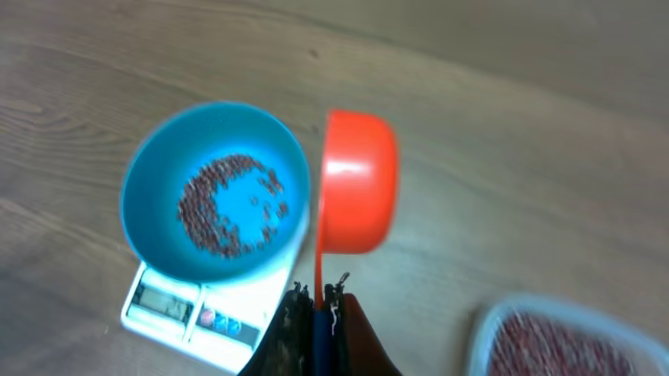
(1) Compute the depth difference, the spot at pixel (567, 23) minus the spot at pixel (340, 257).
Solution: 8.8 centimetres
(2) The spot at pixel (163, 141) — depth?
Solution: 31.8 centimetres
(3) From the camera, how far is the spot at pixel (533, 71)?
Solution: 43.7 centimetres
(4) The spot at pixel (533, 71) and the spot at pixel (567, 23): distance?
Solution: 9.8 centimetres
(5) Under 75 centimetres from the camera, the spot at pixel (466, 94)?
Solution: Yep
(6) Say the depth of the spot at pixel (534, 139).
Solution: 40.7 centimetres
(7) Find the real distance, not the image one, between the spot at pixel (163, 141) and the spot at pixel (534, 139).
Solution: 41.4 centimetres
(8) So how far away from us is the spot at pixel (373, 349) in this picture?
Solution: 6.3 centimetres
